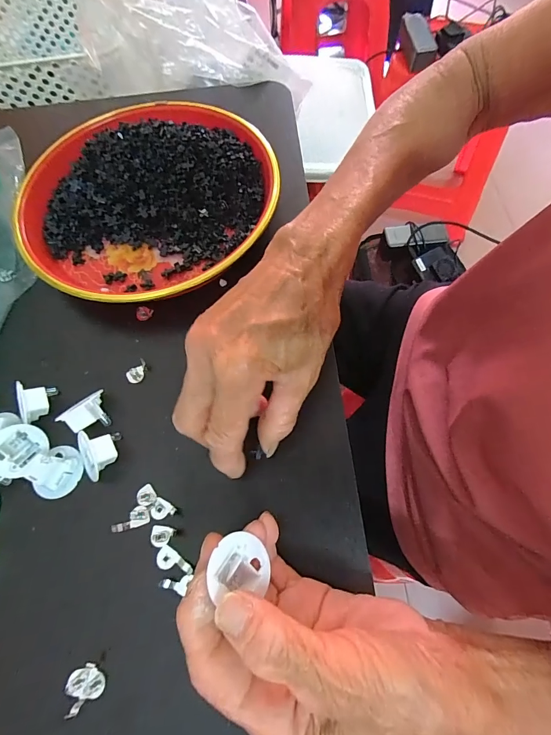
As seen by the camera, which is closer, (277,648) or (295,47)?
(277,648)

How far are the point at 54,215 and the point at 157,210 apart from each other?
87mm

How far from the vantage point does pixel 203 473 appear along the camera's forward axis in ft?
0.826

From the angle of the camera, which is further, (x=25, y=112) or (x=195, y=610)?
(x=25, y=112)

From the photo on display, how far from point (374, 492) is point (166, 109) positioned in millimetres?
454

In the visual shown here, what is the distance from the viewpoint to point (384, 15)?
3.934ft

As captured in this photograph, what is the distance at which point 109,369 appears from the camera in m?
0.277

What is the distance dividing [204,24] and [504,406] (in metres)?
0.441

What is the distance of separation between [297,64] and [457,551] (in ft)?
3.369

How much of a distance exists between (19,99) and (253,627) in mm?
634

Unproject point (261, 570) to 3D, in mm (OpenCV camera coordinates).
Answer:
(-7, 97, 181)

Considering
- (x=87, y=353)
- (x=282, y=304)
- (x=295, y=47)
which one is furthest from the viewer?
(x=295, y=47)

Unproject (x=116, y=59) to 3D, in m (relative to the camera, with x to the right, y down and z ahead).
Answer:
(-0.186, -0.362, 0.410)

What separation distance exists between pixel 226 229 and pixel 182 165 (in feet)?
0.214

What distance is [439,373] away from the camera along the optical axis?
1.218 ft

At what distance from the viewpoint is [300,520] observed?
238 mm

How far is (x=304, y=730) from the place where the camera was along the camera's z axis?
0.508 feet

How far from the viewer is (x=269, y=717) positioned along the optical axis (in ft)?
0.511

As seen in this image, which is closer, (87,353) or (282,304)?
(282,304)

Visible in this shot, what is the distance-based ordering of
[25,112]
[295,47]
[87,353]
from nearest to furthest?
[87,353]
[25,112]
[295,47]

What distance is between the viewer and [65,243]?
0.307m

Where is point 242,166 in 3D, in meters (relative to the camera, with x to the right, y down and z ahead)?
(-0.028, -0.177, 0.310)

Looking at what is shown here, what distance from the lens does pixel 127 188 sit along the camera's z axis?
30.6 cm
